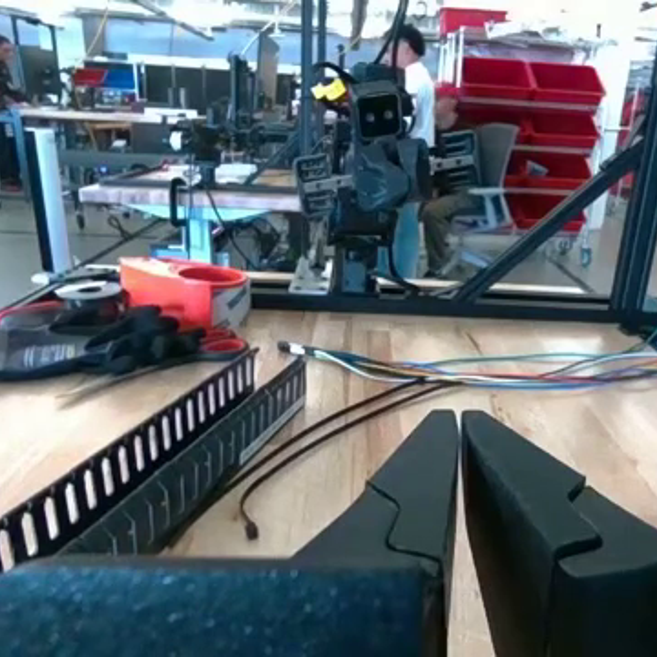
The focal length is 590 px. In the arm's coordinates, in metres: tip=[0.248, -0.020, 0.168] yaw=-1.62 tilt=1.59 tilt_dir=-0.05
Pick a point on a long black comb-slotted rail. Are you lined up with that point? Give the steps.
Long black comb-slotted rail: pixel (59, 511)
Spot straight below the gripper: below the image
Error right in the image: about -0.188 m
Error up in the image: about 0.168 m
Image right, in the arm's axes = (cos(yaw), sin(yaw)) = (cos(-1.62), sin(-1.62)) = (-0.049, -0.999)
Image up, in the arm's axes = (-sin(yaw), cos(yaw)) = (0.999, -0.049)
Move = error right * image right + error up * image up = -0.188 * (-0.049, -0.999) + 0.168 * (0.999, -0.049) = (0.177, 0.180) m
New position = tip + move = (0.248, -0.020) + (0.177, 0.180) = (0.425, 0.160) m
Length of the move = sqrt(0.177^2 + 0.180^2) = 0.252 m
Lined up (within 0.02 m)? 0.252 >= 0.02, so no
